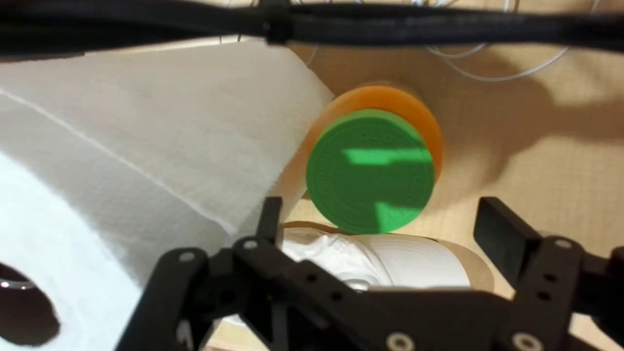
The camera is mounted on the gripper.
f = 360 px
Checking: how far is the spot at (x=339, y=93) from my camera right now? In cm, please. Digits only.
37.4
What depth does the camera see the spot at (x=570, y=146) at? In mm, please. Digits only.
341
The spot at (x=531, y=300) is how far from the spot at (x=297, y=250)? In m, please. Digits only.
0.323
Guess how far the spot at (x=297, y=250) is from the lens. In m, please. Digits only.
0.394
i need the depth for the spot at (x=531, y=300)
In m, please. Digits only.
0.083
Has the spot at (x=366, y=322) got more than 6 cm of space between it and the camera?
yes
